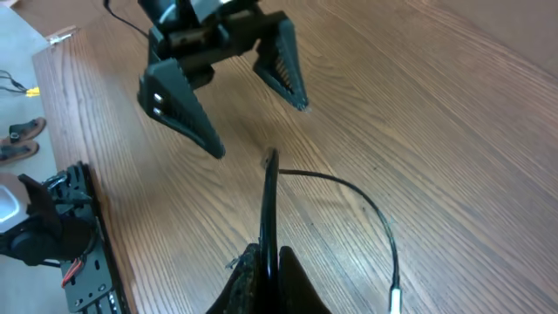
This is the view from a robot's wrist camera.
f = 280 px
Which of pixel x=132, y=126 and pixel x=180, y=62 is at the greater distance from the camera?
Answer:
Pixel x=132, y=126.
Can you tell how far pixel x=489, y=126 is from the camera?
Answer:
42.9 cm.
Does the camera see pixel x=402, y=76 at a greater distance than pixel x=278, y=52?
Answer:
Yep.
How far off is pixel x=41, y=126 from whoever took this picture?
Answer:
183.4 cm.
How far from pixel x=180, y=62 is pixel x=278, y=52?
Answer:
9.1 cm.
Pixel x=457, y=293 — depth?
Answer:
35.0 cm.
